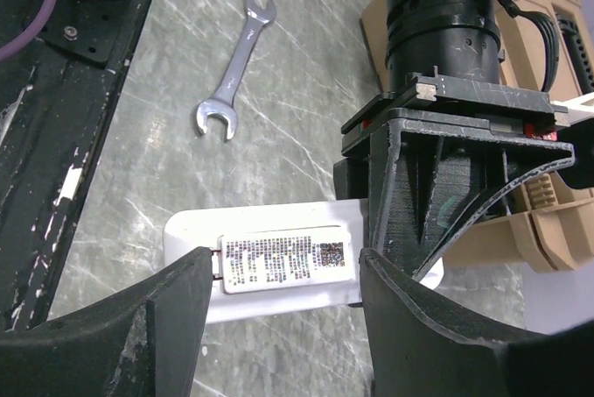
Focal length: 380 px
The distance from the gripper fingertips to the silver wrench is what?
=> 12.3 inches.
